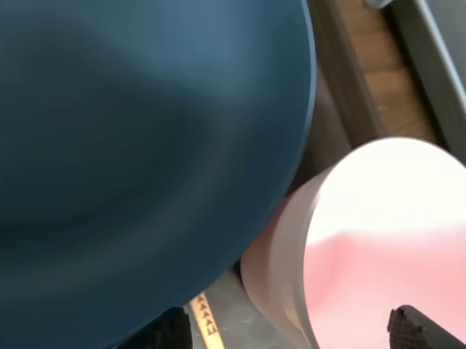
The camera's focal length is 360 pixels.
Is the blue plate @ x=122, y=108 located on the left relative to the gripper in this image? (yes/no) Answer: yes
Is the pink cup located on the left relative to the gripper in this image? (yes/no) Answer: no
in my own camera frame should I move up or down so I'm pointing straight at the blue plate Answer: up
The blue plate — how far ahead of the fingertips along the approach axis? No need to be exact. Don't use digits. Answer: eight centimetres
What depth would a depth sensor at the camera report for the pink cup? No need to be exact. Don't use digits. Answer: fifteen centimetres
